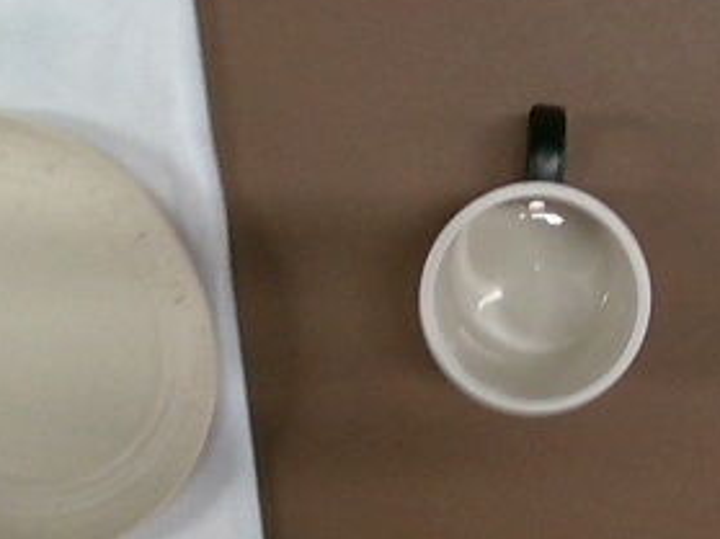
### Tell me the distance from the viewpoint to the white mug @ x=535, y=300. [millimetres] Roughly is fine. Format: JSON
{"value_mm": 491}

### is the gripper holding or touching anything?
no gripper or contact visible

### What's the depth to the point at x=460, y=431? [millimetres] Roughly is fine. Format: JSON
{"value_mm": 512}

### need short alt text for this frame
Top-down view of an empty mug on a brown surface, with part of a beige plate on a white cloth or sheet at left.

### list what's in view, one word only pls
Tableware

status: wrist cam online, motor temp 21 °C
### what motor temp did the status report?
The motor temp was reported as 21 °C.

